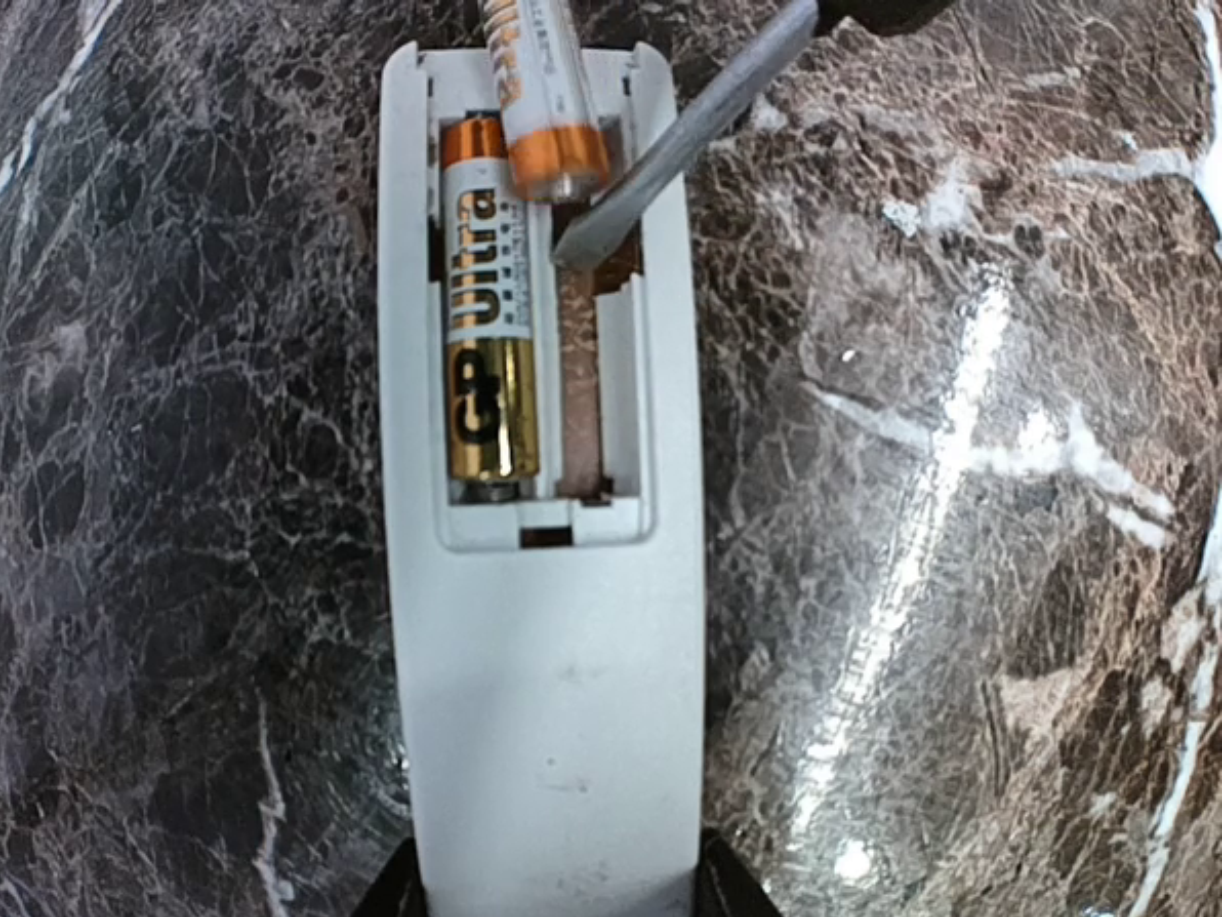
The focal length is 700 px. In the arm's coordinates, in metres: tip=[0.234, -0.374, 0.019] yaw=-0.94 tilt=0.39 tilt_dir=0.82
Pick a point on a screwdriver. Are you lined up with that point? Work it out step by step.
Screwdriver: at (599, 230)
Where the gripper would land: (565, 867)
Gap right in the picture ≈ 0.007 m
Gap up in the picture ≈ 0.084 m
Picture right, in the arm's axes = (cos(yaw), sin(yaw)) = (cos(-0.94), sin(-0.94)) = (0.590, -0.808)
Picture up, in the arm's axes = (-sin(yaw), cos(yaw)) = (0.808, 0.590)
Move = gap right × picture right + gap up × picture up = 0.007 × (0.590, -0.808) + 0.084 × (0.808, 0.590) = (0.072, 0.044) m
New position = tip + move = (0.234, -0.374) + (0.072, 0.044) = (0.306, -0.330) m
Length of the move = √(0.072² + 0.044²) = 0.084 m
Lined up (within 0.02 m)? 0.084 ≥ 0.02, so no
